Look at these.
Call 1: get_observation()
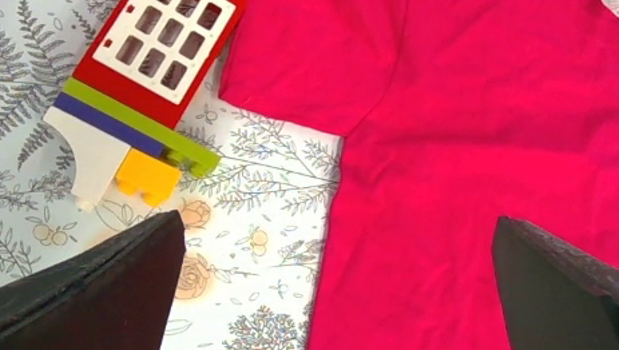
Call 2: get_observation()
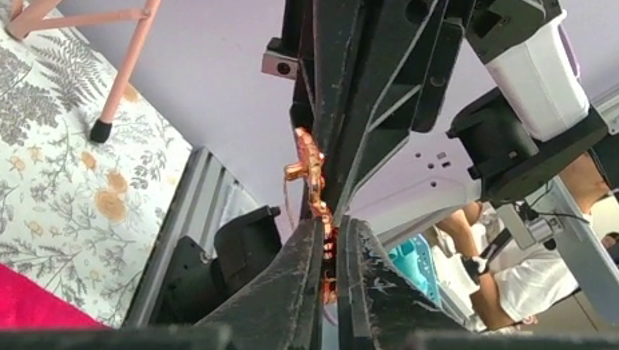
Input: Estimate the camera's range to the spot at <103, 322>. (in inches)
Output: Approx. 20.7 inches
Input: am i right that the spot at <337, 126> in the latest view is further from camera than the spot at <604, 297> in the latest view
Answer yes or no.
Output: No
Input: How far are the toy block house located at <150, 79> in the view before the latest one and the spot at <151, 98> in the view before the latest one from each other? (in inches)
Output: Approx. 0.4 inches
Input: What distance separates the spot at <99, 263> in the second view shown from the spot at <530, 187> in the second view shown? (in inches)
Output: Approx. 16.3 inches
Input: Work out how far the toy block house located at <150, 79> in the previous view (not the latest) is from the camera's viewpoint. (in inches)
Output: Approx. 13.3 inches
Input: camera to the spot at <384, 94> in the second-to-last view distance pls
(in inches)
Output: Approx. 16.1 inches
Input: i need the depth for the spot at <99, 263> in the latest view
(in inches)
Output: Approx. 22.1 inches
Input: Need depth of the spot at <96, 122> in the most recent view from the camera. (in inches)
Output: Approx. 25.6 inches
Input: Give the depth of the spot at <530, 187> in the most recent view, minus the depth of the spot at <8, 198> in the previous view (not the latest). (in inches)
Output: 7.3 inches
